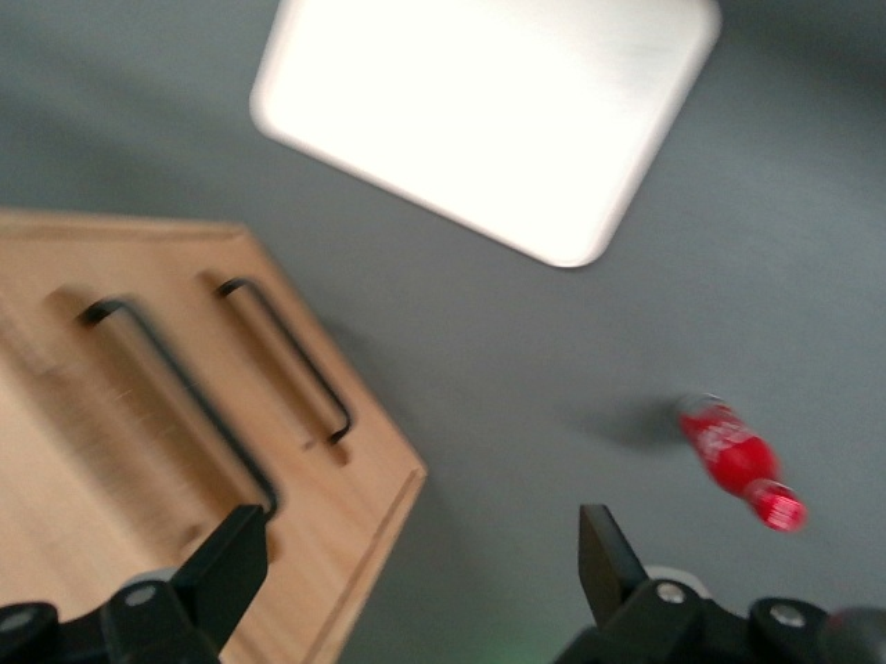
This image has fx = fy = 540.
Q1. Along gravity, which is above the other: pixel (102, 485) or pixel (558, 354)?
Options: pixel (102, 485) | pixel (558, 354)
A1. pixel (102, 485)

